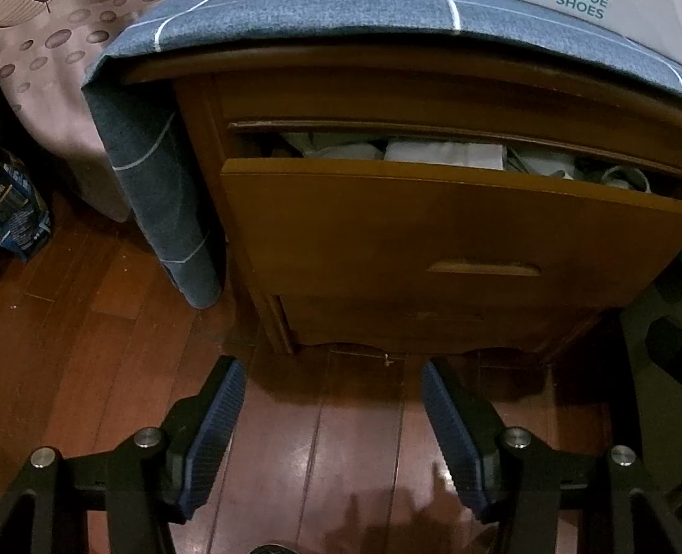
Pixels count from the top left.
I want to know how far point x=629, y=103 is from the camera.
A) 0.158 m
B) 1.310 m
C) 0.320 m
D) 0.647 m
A
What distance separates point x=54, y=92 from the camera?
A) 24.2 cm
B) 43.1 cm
B
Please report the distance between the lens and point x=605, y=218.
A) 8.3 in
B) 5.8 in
A
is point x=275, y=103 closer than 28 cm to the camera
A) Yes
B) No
A
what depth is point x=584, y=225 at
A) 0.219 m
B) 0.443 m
A
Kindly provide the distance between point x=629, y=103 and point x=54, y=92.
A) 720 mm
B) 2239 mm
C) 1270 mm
A
